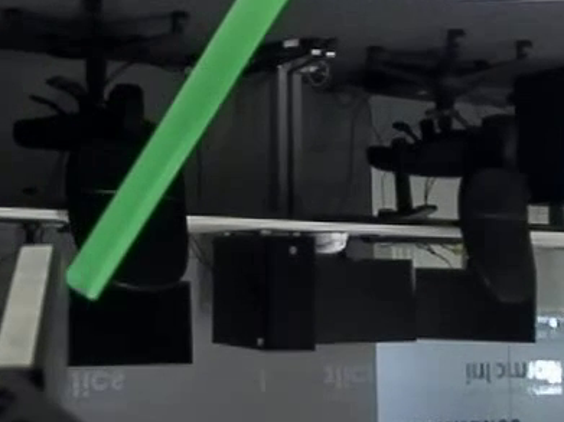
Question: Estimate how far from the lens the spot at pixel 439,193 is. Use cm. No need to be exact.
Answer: 452 cm from the camera.

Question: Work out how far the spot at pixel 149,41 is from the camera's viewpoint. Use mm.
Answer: It's about 3706 mm away.

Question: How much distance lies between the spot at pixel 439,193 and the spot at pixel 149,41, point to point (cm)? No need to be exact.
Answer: Approximately 154 cm.

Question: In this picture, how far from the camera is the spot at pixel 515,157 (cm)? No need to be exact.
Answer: It's roughly 405 cm from the lens.

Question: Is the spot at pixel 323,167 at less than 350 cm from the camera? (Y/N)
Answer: N.

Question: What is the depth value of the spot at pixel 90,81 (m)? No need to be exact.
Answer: Approximately 3.45 m.

